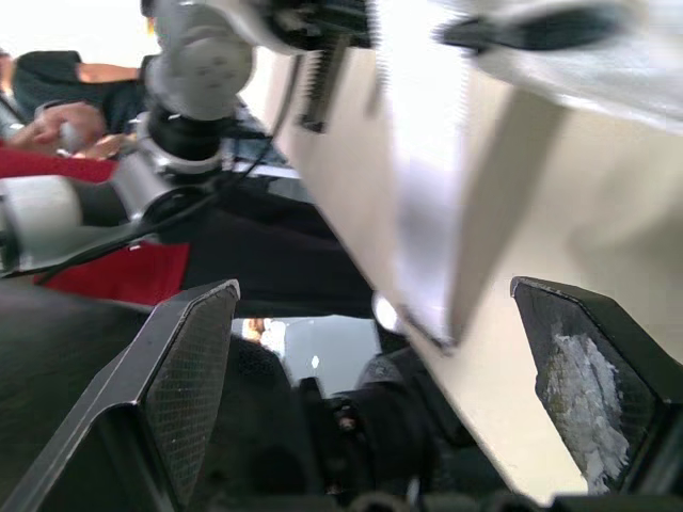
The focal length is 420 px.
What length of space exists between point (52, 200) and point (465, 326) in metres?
0.283

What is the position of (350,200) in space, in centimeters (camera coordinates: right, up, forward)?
(0.4, 3.1, 22.5)

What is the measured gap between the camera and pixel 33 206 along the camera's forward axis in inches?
10.66

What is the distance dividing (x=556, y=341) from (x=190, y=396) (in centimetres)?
7.1

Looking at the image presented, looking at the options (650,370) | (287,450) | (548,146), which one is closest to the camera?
(650,370)

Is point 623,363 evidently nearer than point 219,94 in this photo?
Yes

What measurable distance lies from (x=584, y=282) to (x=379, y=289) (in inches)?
4.05

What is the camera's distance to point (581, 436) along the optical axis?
0.074 metres

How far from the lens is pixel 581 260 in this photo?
0.345 ft

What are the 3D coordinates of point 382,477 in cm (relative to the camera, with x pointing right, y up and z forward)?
(2.4, -13.6, 25.7)

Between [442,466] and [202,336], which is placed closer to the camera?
[202,336]

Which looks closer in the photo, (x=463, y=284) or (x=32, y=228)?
(x=463, y=284)

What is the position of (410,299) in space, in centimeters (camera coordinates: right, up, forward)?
(2.6, -1.6, 16.5)

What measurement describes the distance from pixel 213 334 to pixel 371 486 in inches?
8.31

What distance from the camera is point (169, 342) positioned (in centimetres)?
6.9

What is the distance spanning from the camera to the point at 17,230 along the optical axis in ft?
0.862

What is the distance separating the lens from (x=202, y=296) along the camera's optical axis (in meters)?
0.084

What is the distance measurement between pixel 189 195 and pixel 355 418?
199 mm

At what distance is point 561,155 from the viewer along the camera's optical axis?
112mm

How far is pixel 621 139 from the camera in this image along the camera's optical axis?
97 mm

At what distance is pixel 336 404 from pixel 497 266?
191mm

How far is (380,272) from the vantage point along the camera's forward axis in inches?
7.69

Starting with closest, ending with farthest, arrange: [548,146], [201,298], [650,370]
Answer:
[650,370]
[201,298]
[548,146]
